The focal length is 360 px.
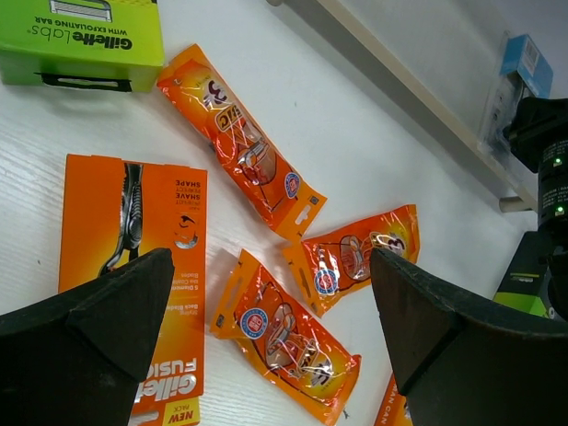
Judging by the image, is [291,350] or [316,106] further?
[316,106]

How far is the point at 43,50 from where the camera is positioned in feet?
0.700

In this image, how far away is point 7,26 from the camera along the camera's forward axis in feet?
0.672

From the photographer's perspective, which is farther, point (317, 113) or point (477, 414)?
point (317, 113)

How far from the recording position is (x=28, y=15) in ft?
0.691

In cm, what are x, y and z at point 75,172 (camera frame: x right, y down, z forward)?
(-13.8, -2.7, 23.8)

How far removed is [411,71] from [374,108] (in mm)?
67

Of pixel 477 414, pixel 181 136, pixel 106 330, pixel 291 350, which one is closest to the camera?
pixel 477 414

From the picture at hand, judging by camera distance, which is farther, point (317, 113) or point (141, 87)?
point (317, 113)

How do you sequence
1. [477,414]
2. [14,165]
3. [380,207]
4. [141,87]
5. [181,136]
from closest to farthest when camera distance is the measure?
1. [477,414]
2. [14,165]
3. [141,87]
4. [181,136]
5. [380,207]

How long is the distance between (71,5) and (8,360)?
23.8 cm

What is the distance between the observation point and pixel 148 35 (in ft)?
0.804

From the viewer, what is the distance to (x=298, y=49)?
0.377m

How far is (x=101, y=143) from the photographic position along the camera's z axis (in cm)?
27.2

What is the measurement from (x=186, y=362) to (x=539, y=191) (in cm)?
36.3

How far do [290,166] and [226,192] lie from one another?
66 mm

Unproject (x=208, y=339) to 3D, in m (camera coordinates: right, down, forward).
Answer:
(-0.064, 0.106, 0.302)

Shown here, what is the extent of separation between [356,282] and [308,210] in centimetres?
9.6

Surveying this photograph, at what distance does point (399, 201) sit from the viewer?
0.438m

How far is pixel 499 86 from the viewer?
457mm

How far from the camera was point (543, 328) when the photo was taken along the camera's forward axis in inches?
2.63

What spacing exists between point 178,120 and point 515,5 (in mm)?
574

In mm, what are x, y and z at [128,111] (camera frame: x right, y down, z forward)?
(-123, -80, 284)
